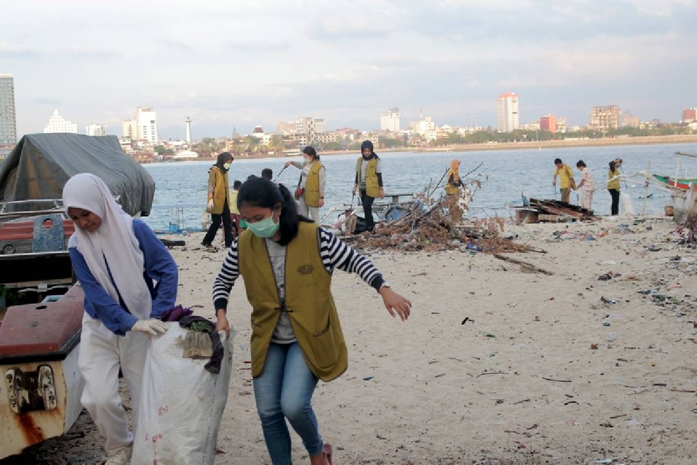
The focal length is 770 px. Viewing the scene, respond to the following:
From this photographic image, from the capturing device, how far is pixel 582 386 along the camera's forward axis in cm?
591

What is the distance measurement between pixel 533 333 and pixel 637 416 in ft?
8.63

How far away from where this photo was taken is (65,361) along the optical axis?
396 cm

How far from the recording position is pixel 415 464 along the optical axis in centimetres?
454

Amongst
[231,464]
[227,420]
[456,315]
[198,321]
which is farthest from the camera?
[456,315]

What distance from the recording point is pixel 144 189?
14.3 metres

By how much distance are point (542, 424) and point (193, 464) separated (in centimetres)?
253

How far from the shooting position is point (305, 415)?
364 centimetres

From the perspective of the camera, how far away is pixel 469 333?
7.81 meters

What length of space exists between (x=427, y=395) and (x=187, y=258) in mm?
8599

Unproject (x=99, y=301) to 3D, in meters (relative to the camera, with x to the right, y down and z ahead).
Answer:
(-1.22, 0.34, 3.80)

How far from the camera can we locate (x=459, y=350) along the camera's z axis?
7.21m

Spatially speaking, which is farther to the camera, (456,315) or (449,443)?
(456,315)

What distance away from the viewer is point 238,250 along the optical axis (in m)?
3.84

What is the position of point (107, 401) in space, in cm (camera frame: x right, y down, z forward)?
(-119, 83, 380)

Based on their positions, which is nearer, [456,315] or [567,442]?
[567,442]

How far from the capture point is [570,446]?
4.67 metres

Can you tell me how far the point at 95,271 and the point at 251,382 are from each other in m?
2.77

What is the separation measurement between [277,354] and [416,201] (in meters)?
11.4

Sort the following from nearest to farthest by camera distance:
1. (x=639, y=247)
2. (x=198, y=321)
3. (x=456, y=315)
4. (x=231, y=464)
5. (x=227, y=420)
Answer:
(x=198, y=321) < (x=231, y=464) < (x=227, y=420) < (x=456, y=315) < (x=639, y=247)

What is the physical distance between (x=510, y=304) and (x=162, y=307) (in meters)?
5.84

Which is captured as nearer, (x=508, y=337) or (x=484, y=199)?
(x=508, y=337)

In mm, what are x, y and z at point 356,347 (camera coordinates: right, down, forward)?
(81, 1106, 7449)
